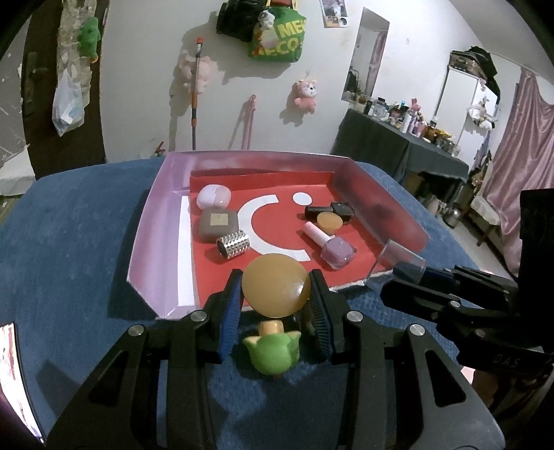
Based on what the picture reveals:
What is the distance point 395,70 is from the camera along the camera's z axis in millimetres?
1310

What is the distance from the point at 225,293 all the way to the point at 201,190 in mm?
225

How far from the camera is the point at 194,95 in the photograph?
3.374ft

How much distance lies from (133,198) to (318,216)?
291mm

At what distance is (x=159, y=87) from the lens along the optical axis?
3.323ft

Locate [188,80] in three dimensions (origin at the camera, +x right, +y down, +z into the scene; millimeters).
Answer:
(-511, -833, 985)

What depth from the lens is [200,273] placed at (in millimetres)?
214

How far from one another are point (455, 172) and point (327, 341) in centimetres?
214.4

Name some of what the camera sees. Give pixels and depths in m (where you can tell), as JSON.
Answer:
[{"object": "tan disc", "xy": [275, 286], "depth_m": 0.110}, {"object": "blue table", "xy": [69, 242]}]

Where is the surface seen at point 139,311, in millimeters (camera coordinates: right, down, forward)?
(-132, 88, 165)

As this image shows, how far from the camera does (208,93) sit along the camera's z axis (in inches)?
45.27

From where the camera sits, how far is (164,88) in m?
1.028

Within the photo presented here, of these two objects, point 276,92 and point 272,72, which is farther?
point 276,92

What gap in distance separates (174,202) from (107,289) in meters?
0.166

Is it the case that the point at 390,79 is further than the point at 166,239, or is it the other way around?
the point at 390,79

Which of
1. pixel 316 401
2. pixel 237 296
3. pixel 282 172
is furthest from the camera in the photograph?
pixel 282 172

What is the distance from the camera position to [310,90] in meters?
1.236

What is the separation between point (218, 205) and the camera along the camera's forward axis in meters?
0.279
